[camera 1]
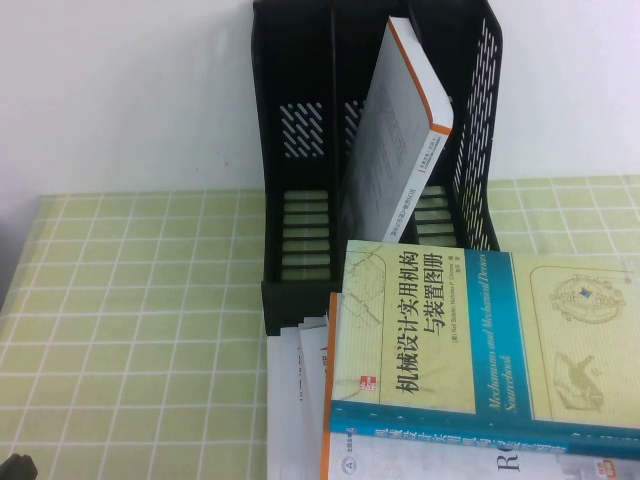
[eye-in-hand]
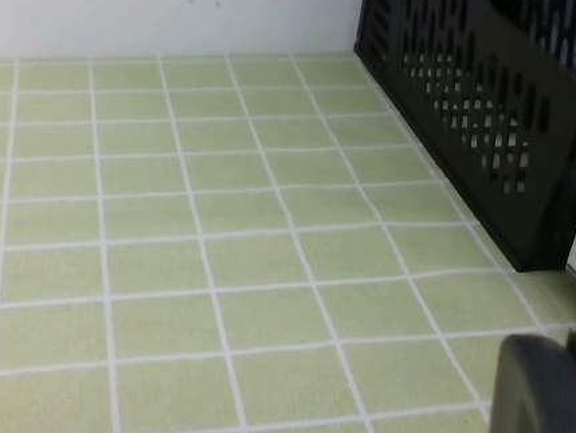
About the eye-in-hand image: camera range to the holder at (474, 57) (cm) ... 47.5
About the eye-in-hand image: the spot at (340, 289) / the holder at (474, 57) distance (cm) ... 16.2
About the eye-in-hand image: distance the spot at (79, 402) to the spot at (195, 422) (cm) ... 4.9
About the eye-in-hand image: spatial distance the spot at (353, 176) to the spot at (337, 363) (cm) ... 16.0
